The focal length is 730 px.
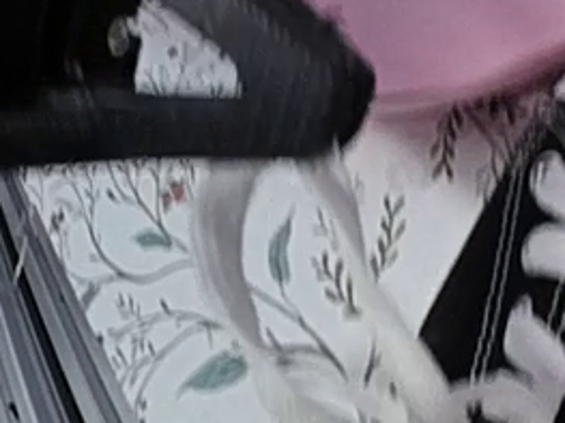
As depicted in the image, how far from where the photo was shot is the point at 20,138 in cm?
11.5

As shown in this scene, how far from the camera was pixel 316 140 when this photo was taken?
102 mm

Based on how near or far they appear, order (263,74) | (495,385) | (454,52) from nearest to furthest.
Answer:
1. (263,74)
2. (495,385)
3. (454,52)

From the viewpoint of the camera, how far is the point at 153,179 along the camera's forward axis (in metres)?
0.323

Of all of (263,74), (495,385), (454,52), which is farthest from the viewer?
(454,52)

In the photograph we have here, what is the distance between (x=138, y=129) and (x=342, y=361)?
12.2 centimetres

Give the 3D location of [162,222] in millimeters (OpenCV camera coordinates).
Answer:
(-50, 4, 302)

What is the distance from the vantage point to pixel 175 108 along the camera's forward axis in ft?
0.352

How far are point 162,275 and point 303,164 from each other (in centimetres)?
19.1

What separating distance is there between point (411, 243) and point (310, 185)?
0.172 ft

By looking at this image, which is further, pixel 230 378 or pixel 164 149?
pixel 230 378

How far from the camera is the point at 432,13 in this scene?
0.249m

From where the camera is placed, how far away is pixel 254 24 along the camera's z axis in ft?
0.325

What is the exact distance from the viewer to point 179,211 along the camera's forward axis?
298 mm

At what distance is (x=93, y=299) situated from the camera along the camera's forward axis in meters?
0.310

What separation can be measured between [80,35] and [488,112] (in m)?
0.134

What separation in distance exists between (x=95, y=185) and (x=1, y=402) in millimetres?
115

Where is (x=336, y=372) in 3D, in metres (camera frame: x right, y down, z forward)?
(0.016, 0.047, 0.210)

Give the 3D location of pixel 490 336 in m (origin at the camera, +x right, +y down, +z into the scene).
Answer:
(0.043, 0.025, 0.146)

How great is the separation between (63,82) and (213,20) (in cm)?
4.5

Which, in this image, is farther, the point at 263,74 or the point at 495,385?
the point at 495,385

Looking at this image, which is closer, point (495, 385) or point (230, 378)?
point (495, 385)

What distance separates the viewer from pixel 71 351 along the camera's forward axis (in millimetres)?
305
